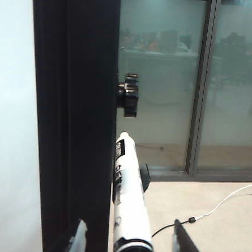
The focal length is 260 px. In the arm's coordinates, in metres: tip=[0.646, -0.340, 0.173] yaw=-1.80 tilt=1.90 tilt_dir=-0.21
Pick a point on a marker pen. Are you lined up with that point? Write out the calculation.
Marker pen: at (129, 200)
Where the gripper would land if lowered vertically: (129, 232)
Error right in the picture ≈ -0.003 m
Error up in the picture ≈ 0.021 m
Picture right, in the arm's axes = (cos(yaw), sin(yaw)) = (cos(-1.80), sin(-1.80)) = (-0.227, -0.974)
Picture up, in the arm's axes = (-sin(yaw), cos(yaw)) = (0.974, -0.227)
Move = error right × picture right + error up × picture up = -0.003 × (-0.227, -0.974) + 0.021 × (0.974, -0.227) = (0.021, -0.002) m
New position = tip + move = (0.646, -0.340) + (0.021, -0.002) = (0.667, -0.342) m
Length of the move = √(0.021² + (-0.002)²) = 0.021 m
Lined up (within 0.02 m)? 0.021 ≥ 0.02, so no
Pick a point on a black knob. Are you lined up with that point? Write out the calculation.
Black knob: at (129, 94)
Where the gripper would land if lowered vertically: (129, 232)
Error right in the picture ≈ -0.007 m
Error up in the picture ≈ 0.037 m
Picture right, in the arm's axes = (cos(yaw), sin(yaw)) = (cos(-1.80), sin(-1.80)) = (-0.227, -0.974)
Picture up, in the arm's axes = (-sin(yaw), cos(yaw)) = (0.974, -0.227)
Move = error right × picture right + error up × picture up = -0.007 × (-0.227, -0.974) + 0.037 × (0.974, -0.227) = (0.038, -0.002) m
New position = tip + move = (0.646, -0.340) + (0.038, -0.002) = (0.684, -0.342) m
Length of the move = √(0.038² + (-0.002)²) = 0.038 m
Lined up (within 0.02 m)? 0.038 ≥ 0.02, so no
